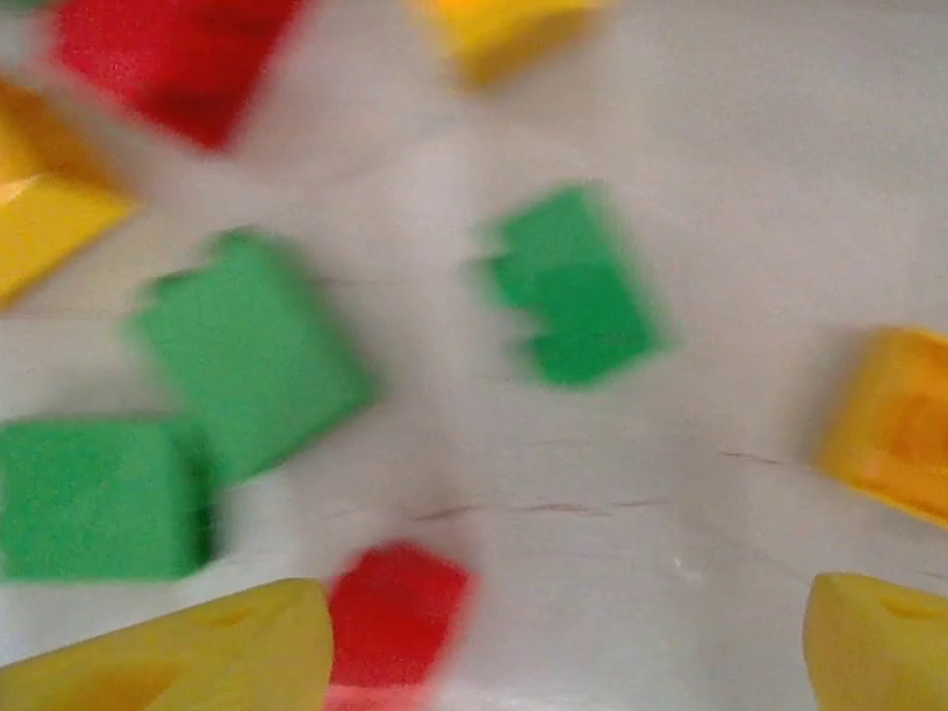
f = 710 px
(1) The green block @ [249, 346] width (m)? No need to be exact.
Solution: 0.03 meters.
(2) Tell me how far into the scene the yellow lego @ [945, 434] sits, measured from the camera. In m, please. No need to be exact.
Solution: 0.13 meters.
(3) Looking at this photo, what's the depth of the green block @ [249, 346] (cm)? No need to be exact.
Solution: 13 centimeters.
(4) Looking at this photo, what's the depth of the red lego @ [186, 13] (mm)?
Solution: 116 millimeters.
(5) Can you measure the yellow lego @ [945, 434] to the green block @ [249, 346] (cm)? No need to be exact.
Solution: 13 centimeters.
